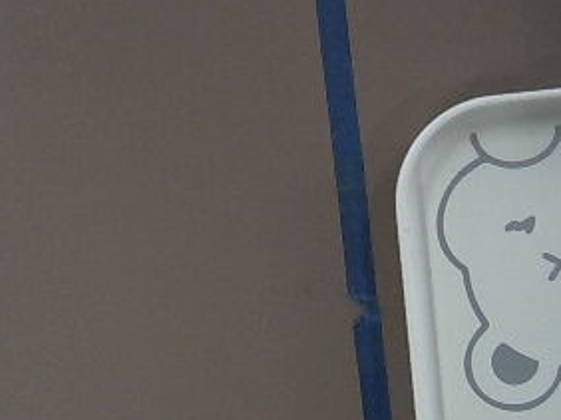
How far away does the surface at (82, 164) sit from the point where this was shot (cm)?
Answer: 32.7
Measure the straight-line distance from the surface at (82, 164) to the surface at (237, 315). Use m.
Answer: 0.076
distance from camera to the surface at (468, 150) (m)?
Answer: 0.322
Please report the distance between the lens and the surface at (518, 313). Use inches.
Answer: 12.7
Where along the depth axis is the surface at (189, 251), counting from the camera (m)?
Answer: 0.327
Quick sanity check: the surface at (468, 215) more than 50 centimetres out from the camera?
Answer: No
